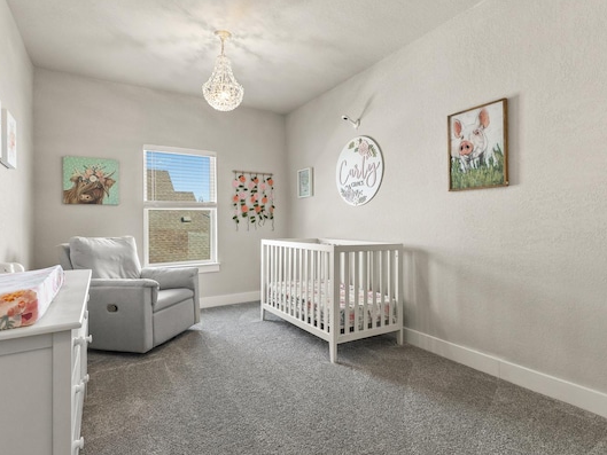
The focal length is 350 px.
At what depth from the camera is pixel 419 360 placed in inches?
94.8

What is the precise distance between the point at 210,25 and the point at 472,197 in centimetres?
214

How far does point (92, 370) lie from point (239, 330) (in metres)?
1.13

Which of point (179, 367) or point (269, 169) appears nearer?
point (179, 367)

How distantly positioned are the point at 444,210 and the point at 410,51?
50.5 inches

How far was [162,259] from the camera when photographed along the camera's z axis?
383 centimetres

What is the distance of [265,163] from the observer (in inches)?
171

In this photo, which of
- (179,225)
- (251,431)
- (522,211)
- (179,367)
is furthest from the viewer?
(179,225)

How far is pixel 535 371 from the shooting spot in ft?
6.37

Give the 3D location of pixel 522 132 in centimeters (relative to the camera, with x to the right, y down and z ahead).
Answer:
(128, -55, 199)

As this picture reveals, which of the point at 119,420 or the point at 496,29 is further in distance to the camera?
the point at 496,29

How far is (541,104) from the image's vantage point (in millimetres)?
1900

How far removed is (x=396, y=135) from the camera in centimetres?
283

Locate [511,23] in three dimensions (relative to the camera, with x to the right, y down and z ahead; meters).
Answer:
(1.23, -1.21, 2.03)

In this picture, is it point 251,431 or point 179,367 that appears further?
point 179,367

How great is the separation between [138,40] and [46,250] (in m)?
2.03

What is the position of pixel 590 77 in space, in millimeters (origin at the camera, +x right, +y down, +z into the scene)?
(1442, -755, 1703)

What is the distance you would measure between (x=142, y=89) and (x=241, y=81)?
1.05m

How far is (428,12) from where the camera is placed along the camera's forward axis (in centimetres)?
229

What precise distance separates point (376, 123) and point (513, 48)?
3.86ft

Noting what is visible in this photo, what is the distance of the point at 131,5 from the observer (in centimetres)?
226

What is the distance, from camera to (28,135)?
2.98m

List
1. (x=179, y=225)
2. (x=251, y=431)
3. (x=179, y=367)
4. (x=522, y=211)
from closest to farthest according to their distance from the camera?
(x=251, y=431) → (x=522, y=211) → (x=179, y=367) → (x=179, y=225)
